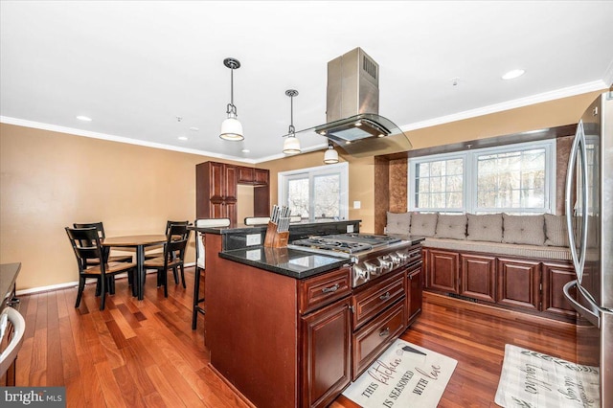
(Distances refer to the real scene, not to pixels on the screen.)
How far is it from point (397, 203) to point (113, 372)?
434 centimetres

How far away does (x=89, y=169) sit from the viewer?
4223mm

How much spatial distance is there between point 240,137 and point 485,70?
2333 millimetres

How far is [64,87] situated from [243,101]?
6.01 ft

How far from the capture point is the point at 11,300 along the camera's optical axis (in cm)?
130

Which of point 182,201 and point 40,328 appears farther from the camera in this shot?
point 182,201

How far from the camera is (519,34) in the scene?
6.01 ft

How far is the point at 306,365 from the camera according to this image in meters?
1.35

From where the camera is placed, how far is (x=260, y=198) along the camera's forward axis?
259 inches

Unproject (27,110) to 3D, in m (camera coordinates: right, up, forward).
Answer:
(-3.64, 1.22, 3.27)

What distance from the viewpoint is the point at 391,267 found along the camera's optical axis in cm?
211

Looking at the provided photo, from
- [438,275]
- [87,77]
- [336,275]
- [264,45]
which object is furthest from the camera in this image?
[438,275]

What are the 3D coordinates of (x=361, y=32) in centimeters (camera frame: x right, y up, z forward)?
(40, 125, 182)

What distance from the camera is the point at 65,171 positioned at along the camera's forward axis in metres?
4.00

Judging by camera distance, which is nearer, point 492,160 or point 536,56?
point 536,56

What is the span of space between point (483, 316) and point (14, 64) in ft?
17.3

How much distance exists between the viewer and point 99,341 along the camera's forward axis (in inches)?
92.2

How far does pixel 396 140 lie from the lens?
2396mm

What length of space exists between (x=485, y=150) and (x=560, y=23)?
7.16 ft

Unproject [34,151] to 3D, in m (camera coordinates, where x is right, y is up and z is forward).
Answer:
(-4.07, 0.78, 3.75)

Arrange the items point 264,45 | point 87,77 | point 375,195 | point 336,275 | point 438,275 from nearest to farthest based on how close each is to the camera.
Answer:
point 336,275 < point 264,45 < point 87,77 < point 438,275 < point 375,195

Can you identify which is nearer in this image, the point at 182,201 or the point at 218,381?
the point at 218,381

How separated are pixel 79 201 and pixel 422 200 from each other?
575 centimetres
